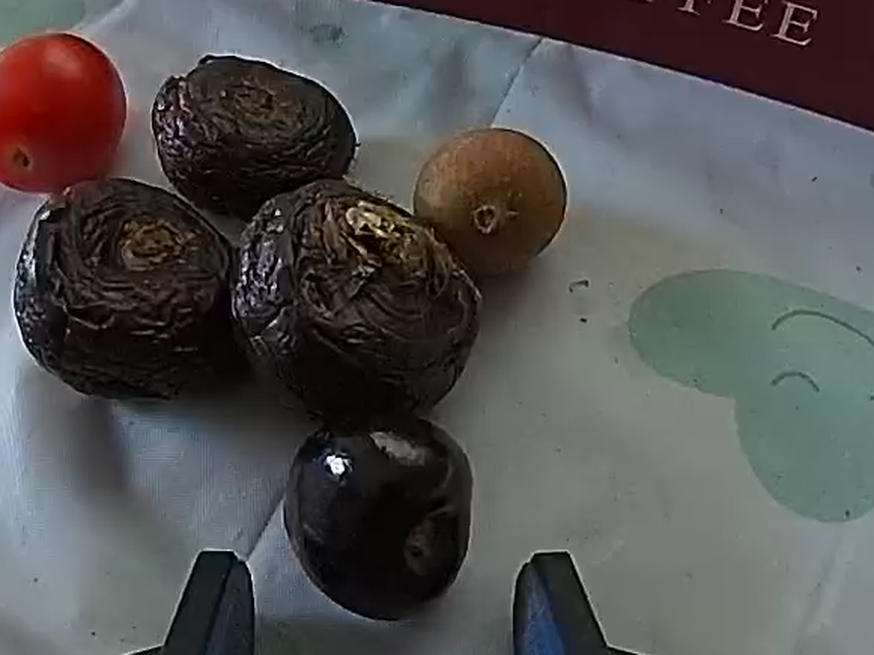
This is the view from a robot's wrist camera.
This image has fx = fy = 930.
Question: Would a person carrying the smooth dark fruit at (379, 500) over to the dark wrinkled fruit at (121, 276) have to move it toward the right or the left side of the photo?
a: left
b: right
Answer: a

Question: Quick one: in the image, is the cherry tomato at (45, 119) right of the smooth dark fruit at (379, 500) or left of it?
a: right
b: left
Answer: b

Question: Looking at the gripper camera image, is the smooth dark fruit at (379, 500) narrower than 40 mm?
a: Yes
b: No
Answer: a

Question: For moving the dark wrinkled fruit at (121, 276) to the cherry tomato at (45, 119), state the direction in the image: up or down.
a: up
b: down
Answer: a

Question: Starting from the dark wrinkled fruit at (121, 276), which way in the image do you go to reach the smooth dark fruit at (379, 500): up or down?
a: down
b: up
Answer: a

